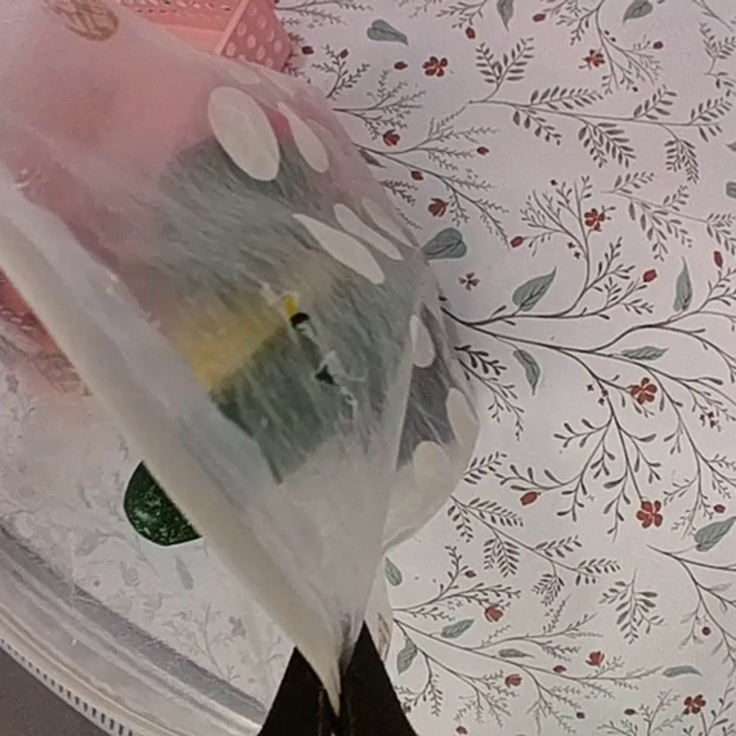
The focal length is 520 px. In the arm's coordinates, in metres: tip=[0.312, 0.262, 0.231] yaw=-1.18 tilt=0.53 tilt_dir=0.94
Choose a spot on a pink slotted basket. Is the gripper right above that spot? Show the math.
Pink slotted basket: pixel (238, 29)
Spot straight below the gripper: (440, 451)
Error right in the image: about -0.095 m
Error up in the image: about 0.249 m
Image right, in the arm's axes = (cos(yaw), sin(yaw)) = (cos(-1.18), sin(-1.18)) = (0.381, -0.925)
Image up, in the arm's axes = (-sin(yaw), cos(yaw)) = (0.925, 0.381)
Move = error right * image right + error up * image up = -0.095 * (0.381, -0.925) + 0.249 * (0.925, 0.381) = (0.194, 0.183) m
New position = tip + move = (0.312, 0.262) + (0.194, 0.183) = (0.506, 0.445) m
Distance to move = sqrt(0.194^2 + 0.183^2) = 0.267 m
Lined up (within 0.02 m)? 0.267 >= 0.02, so no
